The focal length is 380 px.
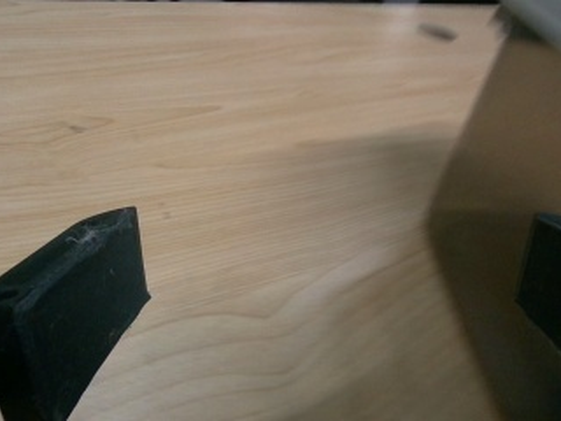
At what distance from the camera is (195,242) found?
192mm

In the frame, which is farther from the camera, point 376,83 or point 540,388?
point 376,83

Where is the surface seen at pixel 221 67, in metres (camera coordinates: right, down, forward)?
(-0.048, -0.119, 0.317)

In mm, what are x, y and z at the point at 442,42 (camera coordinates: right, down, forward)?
(193, -199, 443)

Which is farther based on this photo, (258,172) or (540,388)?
(258,172)

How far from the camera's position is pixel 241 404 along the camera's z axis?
0.472 ft

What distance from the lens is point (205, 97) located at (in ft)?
0.93

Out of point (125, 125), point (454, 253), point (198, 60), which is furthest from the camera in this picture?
point (198, 60)

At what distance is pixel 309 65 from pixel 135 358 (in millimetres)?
285

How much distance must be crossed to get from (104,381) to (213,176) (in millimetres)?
121

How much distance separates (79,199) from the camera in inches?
7.85

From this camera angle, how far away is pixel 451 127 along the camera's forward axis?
1.026 feet

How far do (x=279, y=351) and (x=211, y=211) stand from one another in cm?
8.4

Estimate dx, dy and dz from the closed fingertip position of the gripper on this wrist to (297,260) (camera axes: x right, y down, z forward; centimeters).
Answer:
(-0.5, 1.8, 8.0)

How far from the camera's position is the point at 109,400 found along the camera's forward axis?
0.453 feet

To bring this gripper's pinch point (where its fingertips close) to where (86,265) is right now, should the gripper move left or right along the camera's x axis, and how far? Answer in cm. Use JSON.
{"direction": "left", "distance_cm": 4.9}

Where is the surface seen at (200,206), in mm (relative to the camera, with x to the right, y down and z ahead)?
(-43, -2, 209)

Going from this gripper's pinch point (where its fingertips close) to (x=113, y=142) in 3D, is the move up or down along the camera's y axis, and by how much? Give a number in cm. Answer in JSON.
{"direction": "up", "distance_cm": 4.8}

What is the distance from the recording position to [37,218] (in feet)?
0.61

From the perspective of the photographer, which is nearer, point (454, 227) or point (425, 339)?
point (425, 339)

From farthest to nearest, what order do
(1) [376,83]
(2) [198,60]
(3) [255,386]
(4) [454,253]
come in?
1. (1) [376,83]
2. (2) [198,60]
3. (4) [454,253]
4. (3) [255,386]

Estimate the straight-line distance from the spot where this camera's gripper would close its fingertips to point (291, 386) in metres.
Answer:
0.07

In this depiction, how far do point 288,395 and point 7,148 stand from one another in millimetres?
200

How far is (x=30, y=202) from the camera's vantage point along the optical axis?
193 millimetres

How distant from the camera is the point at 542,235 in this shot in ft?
0.26

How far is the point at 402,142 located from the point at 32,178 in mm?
238

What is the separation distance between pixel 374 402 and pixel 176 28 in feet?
1.14
